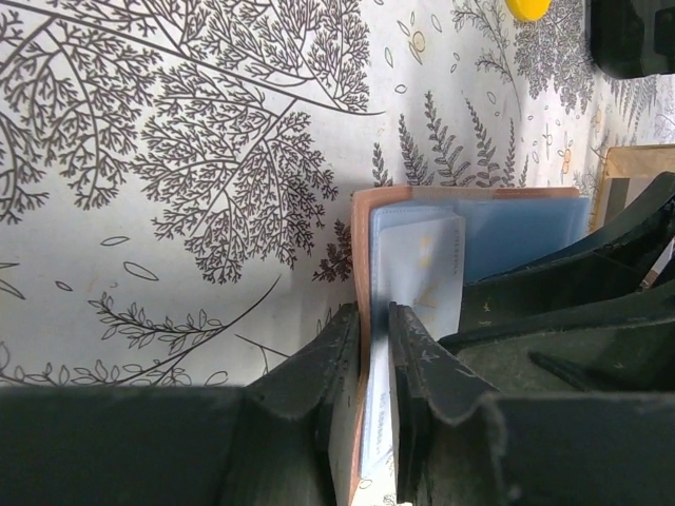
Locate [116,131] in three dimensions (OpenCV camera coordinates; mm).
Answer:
(-50, -28, 109)

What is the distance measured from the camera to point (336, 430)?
76 mm

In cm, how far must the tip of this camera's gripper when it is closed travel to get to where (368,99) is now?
7.5

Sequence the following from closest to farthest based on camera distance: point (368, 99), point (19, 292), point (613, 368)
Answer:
point (19, 292), point (613, 368), point (368, 99)

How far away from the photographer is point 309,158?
0.480ft

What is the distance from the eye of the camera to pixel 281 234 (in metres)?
0.14

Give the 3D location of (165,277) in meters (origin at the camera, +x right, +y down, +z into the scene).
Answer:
(-0.044, 0.006, 0.121)

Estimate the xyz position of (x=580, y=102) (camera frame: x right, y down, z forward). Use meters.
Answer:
(0.162, -0.100, 0.287)

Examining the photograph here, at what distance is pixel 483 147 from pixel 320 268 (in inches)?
4.41

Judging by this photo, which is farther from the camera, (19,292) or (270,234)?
(270,234)

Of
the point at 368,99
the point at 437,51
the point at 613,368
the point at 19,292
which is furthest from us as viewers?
the point at 437,51

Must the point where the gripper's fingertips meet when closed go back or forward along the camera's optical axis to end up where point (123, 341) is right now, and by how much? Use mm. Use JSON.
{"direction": "back", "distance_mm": 32}

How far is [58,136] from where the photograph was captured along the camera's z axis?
102mm

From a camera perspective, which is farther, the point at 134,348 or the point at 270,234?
the point at 270,234

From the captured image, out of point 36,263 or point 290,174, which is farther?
point 290,174

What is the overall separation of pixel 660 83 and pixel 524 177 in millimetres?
304

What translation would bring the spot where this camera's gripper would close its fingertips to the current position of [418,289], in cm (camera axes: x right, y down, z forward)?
(1.6, -0.7, 1.2)

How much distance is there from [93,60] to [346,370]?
0.286 ft

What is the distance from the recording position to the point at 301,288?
0.15m

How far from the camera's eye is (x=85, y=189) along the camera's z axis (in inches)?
4.20

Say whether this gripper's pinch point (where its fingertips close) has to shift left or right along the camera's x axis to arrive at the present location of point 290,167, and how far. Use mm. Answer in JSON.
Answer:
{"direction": "left", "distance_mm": 27}

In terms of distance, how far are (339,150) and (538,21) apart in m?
0.16

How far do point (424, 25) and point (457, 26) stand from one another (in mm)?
23

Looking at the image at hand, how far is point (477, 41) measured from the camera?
199 millimetres

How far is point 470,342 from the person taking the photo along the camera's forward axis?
0.468 feet

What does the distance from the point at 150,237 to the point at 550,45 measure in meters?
0.24

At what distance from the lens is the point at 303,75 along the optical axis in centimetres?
14.1
